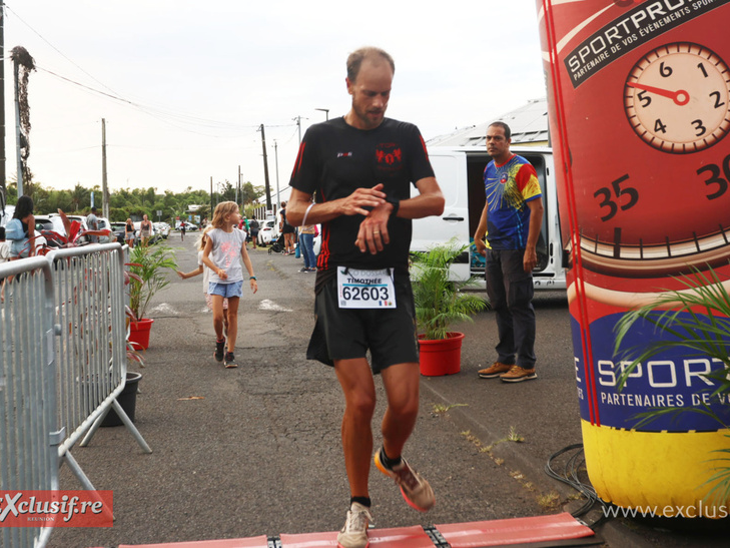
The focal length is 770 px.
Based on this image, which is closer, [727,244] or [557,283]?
[727,244]

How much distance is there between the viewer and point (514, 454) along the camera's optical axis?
4.55m

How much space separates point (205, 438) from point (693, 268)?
136 inches

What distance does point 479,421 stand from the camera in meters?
5.31

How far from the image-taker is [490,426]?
5.16m

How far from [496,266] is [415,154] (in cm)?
353

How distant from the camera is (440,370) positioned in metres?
7.04

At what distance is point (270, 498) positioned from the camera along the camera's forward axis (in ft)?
13.3

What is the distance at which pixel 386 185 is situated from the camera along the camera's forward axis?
3395 mm

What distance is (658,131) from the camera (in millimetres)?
3170

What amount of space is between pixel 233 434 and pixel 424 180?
2.77 m

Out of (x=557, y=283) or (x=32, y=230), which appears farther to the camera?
(x=557, y=283)

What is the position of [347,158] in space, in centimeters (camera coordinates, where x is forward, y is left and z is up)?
(336, 7, 50)

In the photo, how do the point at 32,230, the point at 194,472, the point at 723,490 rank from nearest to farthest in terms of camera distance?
the point at 723,490 < the point at 194,472 < the point at 32,230

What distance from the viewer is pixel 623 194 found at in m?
3.26

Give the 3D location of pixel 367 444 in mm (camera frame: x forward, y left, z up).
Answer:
(3413, -9, -755)

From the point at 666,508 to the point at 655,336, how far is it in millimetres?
732

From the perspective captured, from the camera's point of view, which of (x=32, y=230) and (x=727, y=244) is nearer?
(x=727, y=244)

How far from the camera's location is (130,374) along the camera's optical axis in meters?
5.64

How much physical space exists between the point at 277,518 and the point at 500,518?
1085 millimetres

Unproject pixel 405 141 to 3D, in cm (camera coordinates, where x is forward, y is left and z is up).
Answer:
(343, -18, 59)

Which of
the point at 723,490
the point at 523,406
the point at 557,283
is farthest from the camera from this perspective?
the point at 557,283

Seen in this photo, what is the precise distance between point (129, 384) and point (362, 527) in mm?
2673
